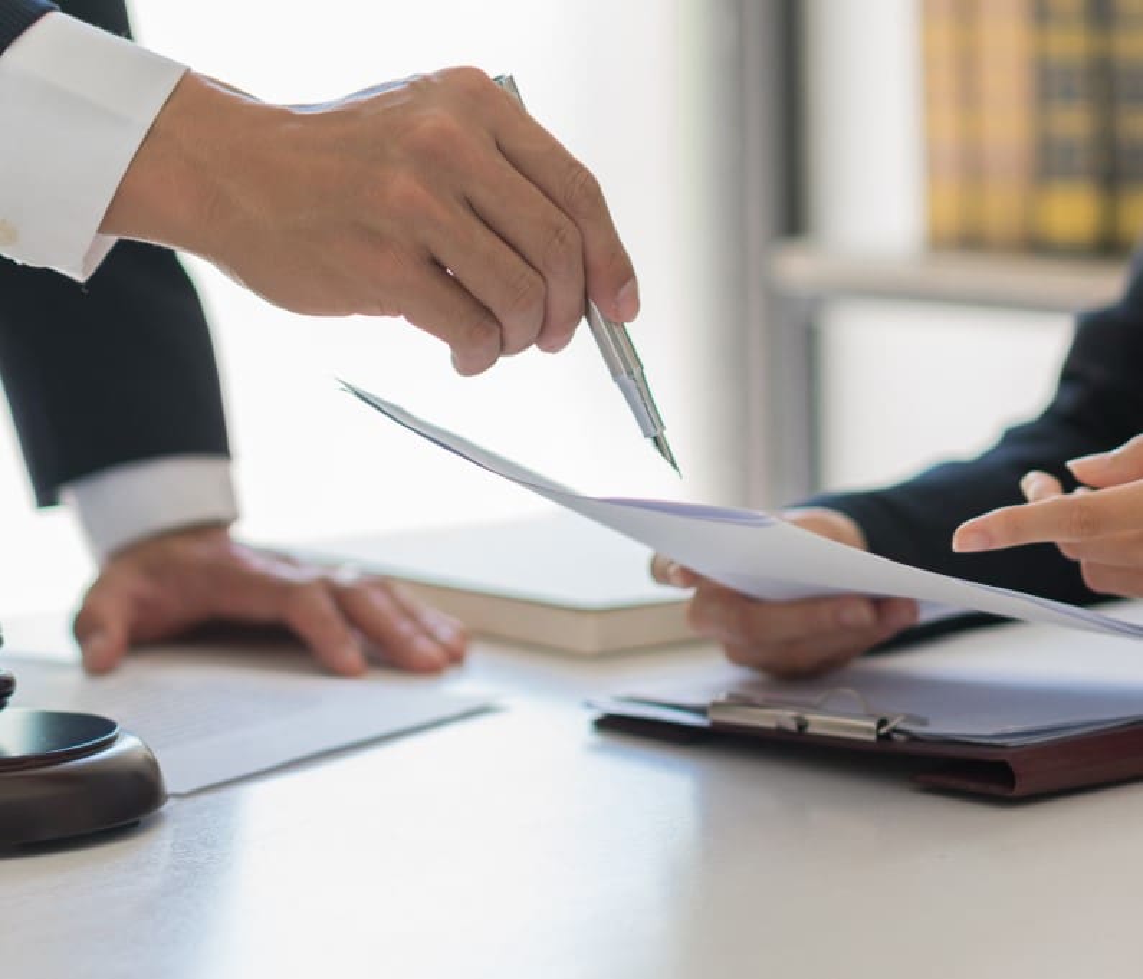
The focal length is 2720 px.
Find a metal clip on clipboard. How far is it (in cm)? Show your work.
Location: (805, 716)
Opposite edges: (706, 710), (916, 719)
Span in pixels = √((916 − 706)² + (719 − 710)²) = 210 px
True span ≈ 8.1 cm
Distance = focal length × true span ÷ span in pixels = 2720 × 8.1 ÷ 210 = 104.9 cm
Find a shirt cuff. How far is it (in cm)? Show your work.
Location: (151, 499)
Opposite edges: (78, 512), (233, 485)
Span in pixels = √((233 − 78)² + (512 − 485)²) = 157 px
True span ≈ 8.0 cm
Distance = focal length × true span ÷ span in pixels = 2720 × 8.0 ÷ 157 = 138.6 cm
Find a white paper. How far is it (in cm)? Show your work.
Location: (237, 706)
Opposite edges: (13, 702), (488, 706)
Span in pixels = √((488 − 13)² + (706 − 702)²) = 475 px
True span ≈ 20.1 cm
Distance = focal length × true span ÷ span in pixels = 2720 × 20.1 ÷ 475 = 115.1 cm
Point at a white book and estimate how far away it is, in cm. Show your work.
Location: (531, 581)
Opposite edges: (304, 549), (683, 610)
Span in pixels = √((683 − 304)² + (610 − 549)²) = 384 px
True span ≈ 19.3 cm
Distance = focal length × true span ÷ span in pixels = 2720 × 19.3 ÷ 384 = 136.7 cm
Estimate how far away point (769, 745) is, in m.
1.076
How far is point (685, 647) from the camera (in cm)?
129.4
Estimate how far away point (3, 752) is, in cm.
96.6
